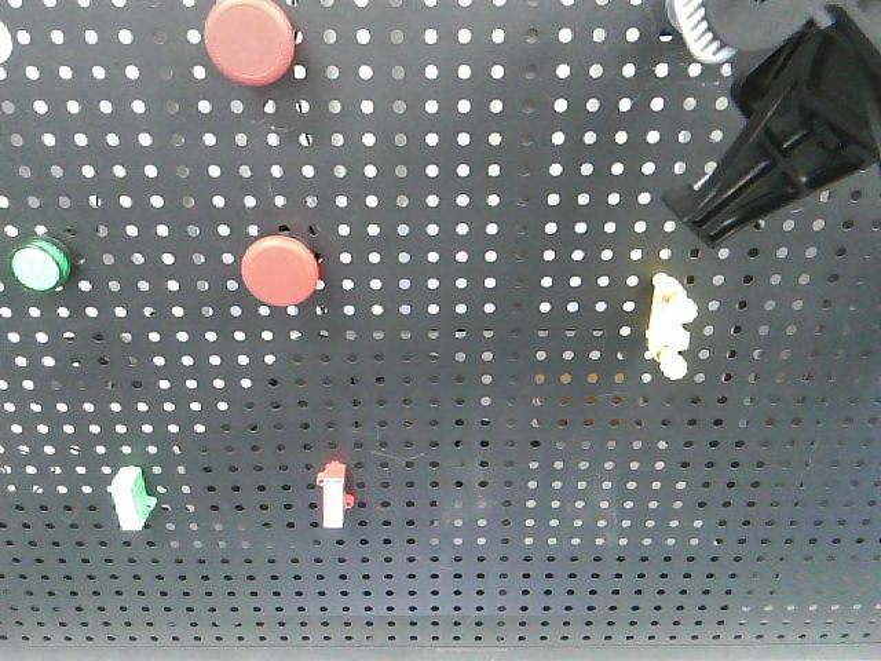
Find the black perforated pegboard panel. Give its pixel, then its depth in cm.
(388, 342), 39.2 cm
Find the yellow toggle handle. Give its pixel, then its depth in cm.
(675, 307), 34.4 cm
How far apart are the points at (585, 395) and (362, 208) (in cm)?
17.3
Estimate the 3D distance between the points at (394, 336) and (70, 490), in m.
0.24
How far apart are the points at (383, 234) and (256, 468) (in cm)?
17.6
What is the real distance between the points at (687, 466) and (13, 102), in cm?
42.7
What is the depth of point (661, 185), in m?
0.35
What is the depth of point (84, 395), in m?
0.41
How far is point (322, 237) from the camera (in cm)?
36.1
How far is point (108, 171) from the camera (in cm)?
34.5
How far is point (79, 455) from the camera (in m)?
0.42
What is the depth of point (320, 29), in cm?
32.0
